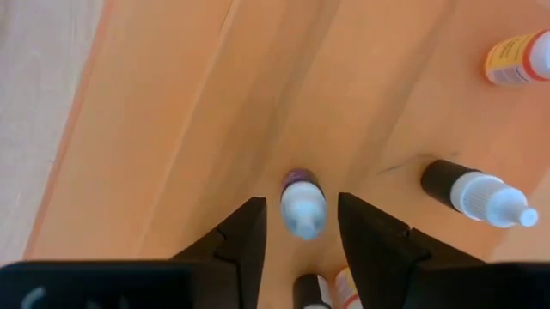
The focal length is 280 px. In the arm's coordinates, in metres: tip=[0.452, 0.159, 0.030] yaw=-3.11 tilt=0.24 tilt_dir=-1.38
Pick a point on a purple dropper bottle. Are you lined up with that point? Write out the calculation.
Purple dropper bottle: at (302, 200)
Going straight down, the gripper lands at: (304, 203)
Offset right in the picture: about -0.001 m
Offset up in the picture: about 0.005 m
Picture right, in the arm's axes = (cos(yaw), sin(yaw)) = (cos(-3.11), sin(-3.11)) = (-1.000, -0.032)
Picture up, in the arm's axes = (-sin(yaw), cos(yaw)) = (0.032, -1.000)
Move = offset right * picture right + offset up * picture up = -0.001 * (-1.000, -0.032) + 0.005 * (0.032, -1.000) = (0.001, -0.005) m
Goal = tip + move = (0.452, 0.159) + (0.001, -0.005) = (0.453, 0.154) m
Length of the move = sqrt(0.001^2 + (-0.005)^2) = 0.005 m
Lined up (within 0.02 m)? 0.005 < 0.02, so yes
